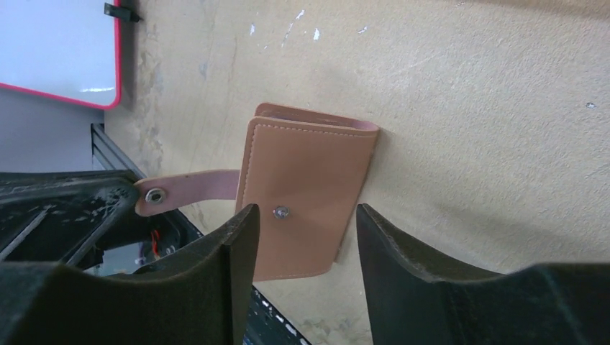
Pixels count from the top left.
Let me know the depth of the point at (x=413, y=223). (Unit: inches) 7.1
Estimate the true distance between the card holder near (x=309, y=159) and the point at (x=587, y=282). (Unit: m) 0.144
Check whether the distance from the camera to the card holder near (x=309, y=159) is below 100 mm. No.
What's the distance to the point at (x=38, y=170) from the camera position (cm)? 58.0
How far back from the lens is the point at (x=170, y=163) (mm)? 394
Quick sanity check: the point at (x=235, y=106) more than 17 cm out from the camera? Yes.
